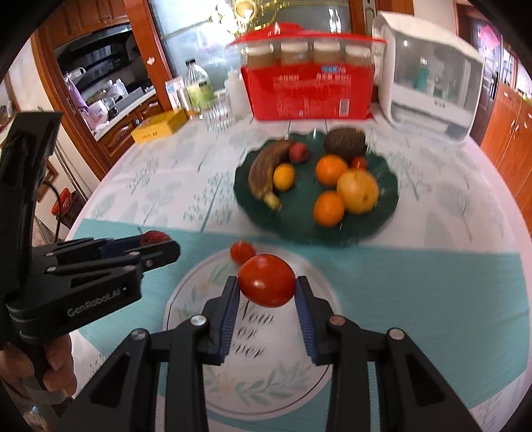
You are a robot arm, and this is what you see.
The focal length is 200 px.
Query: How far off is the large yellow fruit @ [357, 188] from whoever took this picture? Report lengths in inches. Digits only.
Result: 8.5
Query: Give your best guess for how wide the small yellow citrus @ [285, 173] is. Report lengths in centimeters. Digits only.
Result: 3.0
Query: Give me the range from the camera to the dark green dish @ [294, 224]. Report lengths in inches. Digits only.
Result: 9.9
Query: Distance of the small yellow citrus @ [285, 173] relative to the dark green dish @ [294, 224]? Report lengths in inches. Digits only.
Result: 3.0
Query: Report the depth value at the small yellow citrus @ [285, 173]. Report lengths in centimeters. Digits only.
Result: 27.4
